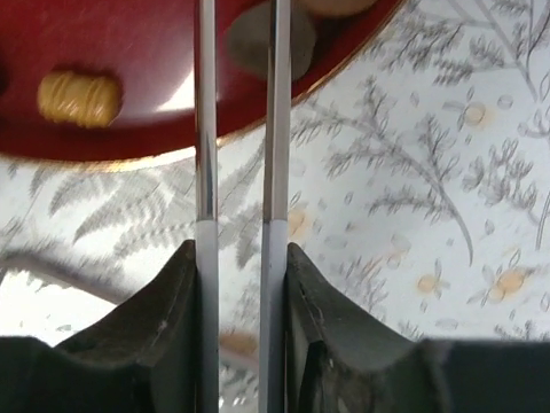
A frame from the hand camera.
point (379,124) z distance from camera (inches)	8.8
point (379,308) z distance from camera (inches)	10.5
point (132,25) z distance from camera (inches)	7.8
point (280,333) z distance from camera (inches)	4.6
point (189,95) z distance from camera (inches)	8.3
